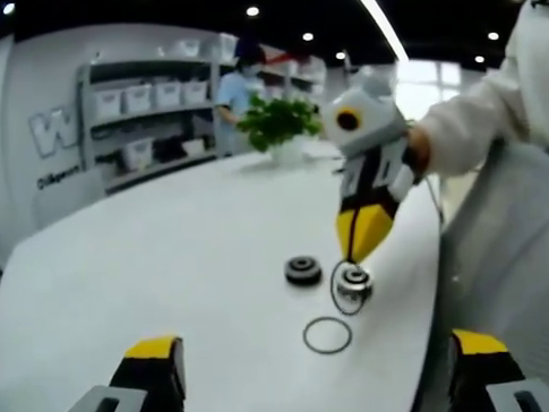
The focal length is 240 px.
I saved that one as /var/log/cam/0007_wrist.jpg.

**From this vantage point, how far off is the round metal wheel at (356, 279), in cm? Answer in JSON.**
{"result_cm": 23}

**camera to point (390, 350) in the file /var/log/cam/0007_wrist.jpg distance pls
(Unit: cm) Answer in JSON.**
{"result_cm": 16}

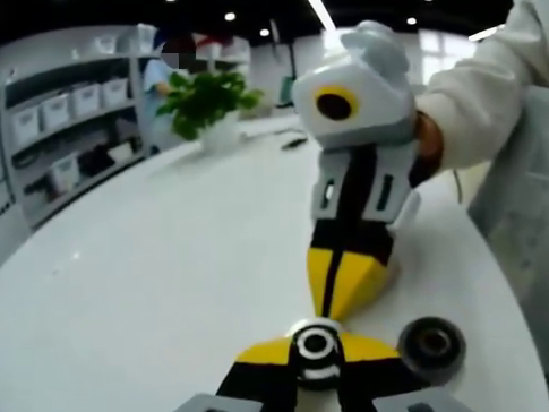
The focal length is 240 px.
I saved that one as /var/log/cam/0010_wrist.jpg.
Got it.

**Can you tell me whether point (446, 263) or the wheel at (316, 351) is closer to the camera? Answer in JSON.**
{"result": "wheel at (316, 351)"}

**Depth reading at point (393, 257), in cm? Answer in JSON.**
{"result_cm": 19}

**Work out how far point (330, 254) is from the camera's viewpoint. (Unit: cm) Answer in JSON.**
{"result_cm": 15}

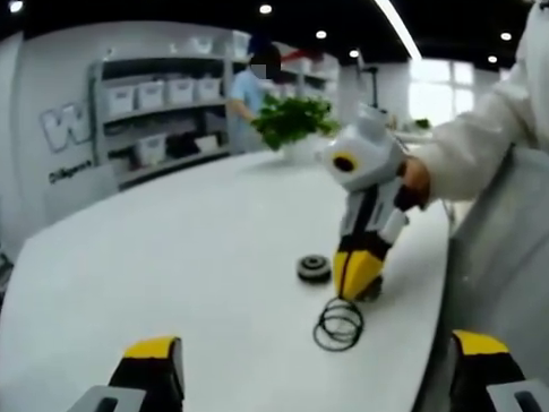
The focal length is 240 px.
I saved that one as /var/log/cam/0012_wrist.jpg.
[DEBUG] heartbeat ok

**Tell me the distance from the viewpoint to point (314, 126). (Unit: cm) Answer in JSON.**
{"result_cm": 91}

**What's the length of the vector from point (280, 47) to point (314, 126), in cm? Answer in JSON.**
{"result_cm": 353}

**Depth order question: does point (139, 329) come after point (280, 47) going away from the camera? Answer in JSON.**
{"result": false}

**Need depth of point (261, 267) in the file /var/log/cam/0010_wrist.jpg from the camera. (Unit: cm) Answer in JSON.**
{"result_cm": 21}

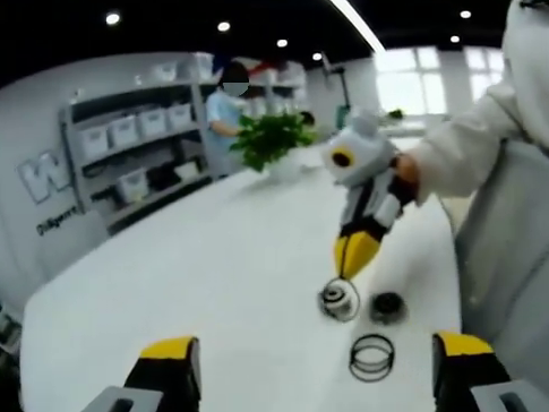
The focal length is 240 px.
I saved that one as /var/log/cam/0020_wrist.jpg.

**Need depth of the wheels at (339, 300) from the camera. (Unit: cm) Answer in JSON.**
{"result_cm": 26}

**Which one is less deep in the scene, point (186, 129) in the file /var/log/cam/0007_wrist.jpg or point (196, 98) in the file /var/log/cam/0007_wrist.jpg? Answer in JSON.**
{"result": "point (196, 98) in the file /var/log/cam/0007_wrist.jpg"}

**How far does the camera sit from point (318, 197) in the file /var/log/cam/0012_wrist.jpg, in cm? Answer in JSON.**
{"result_cm": 57}

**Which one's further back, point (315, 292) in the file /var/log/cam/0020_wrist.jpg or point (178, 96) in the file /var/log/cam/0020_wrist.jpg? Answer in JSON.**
{"result": "point (178, 96) in the file /var/log/cam/0020_wrist.jpg"}

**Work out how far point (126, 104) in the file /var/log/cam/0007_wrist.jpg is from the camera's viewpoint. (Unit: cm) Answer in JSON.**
{"result_cm": 176}

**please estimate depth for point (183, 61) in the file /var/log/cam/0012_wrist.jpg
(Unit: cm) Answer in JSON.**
{"result_cm": 210}

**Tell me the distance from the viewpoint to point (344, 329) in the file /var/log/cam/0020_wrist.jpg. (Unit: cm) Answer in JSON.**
{"result_cm": 23}

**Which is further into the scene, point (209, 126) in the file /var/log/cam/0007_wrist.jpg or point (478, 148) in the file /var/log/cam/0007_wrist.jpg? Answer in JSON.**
{"result": "point (209, 126) in the file /var/log/cam/0007_wrist.jpg"}

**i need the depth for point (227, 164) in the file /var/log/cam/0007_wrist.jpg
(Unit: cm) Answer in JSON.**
{"result_cm": 121}

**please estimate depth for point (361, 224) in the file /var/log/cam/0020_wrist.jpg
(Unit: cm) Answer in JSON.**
{"result_cm": 24}

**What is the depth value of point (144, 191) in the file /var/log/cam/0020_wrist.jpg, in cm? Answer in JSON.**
{"result_cm": 220}

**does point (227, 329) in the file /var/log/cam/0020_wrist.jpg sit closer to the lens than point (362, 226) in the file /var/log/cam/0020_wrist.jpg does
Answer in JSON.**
{"result": false}

